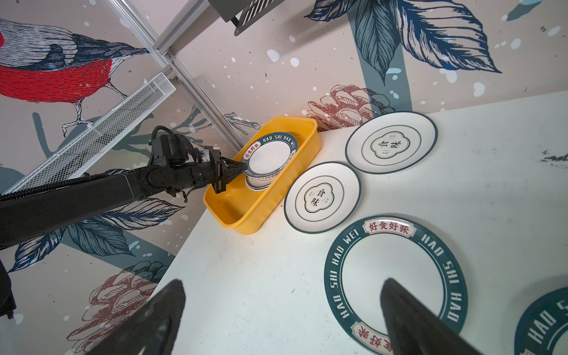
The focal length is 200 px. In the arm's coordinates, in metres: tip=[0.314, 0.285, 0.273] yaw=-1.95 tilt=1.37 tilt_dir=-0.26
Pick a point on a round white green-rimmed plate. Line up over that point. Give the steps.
Round white green-rimmed plate: at (389, 143)
Going straight down, the gripper lands: below the picture
Error right in the picture ≈ 0.139 m
Error up in the picture ≈ 0.341 m
Picture right, in the arm's axes = (cos(yaw), sin(yaw)) = (cos(-1.95), sin(-1.95)) = (-0.370, -0.929)
Picture up, in the arm's axes = (-sin(yaw), cos(yaw)) = (0.929, -0.370)
Move = error right × picture right + error up × picture up = 0.139 × (-0.370, -0.929) + 0.341 × (0.929, -0.370) = (0.265, -0.255) m
New position = tip + move = (0.314, 0.285) + (0.265, -0.255) = (0.579, 0.030) m
Distance to move = √(0.265² + (-0.255)²) = 0.368 m
Already lined up (within 0.02 m)? 0.368 ≥ 0.02, so no
